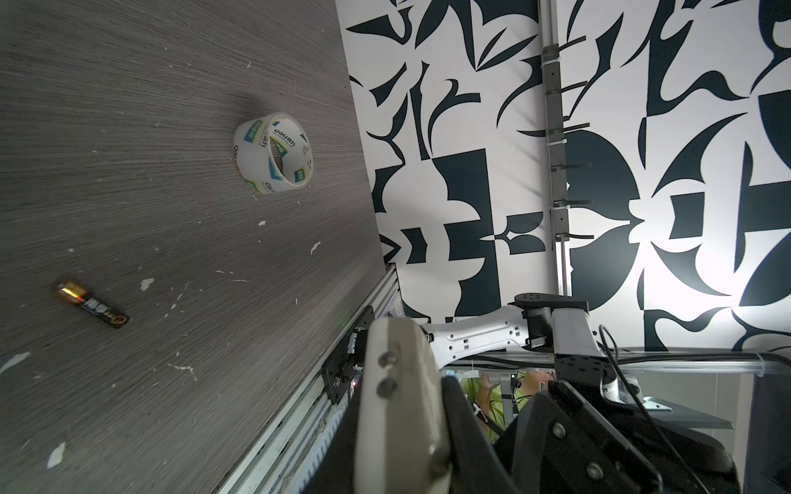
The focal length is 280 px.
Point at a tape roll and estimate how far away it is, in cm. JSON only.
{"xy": [267, 139], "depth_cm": 30.5}
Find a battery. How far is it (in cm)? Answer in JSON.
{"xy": [113, 314], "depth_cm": 19.6}
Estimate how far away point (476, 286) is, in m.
0.771
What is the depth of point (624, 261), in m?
0.662
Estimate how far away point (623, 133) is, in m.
0.605
